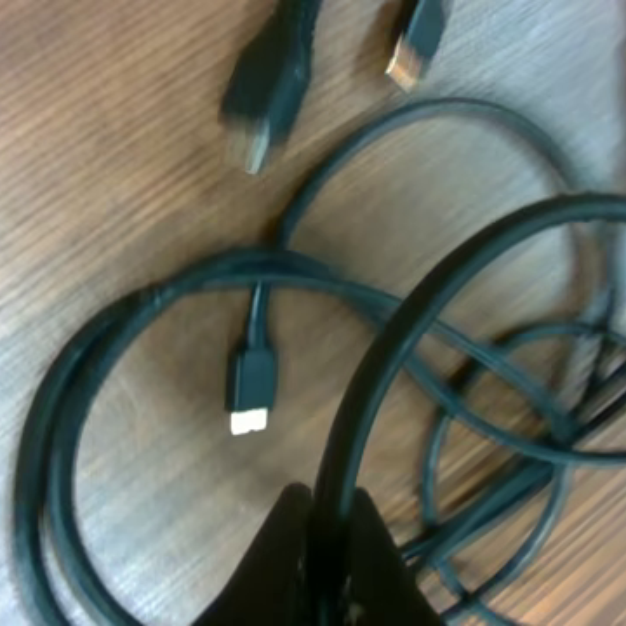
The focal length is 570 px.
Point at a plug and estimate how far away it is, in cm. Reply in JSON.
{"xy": [268, 84], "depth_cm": 14.5}
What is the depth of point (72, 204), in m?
0.149
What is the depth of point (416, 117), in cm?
17.5
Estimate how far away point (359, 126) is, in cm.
17.0
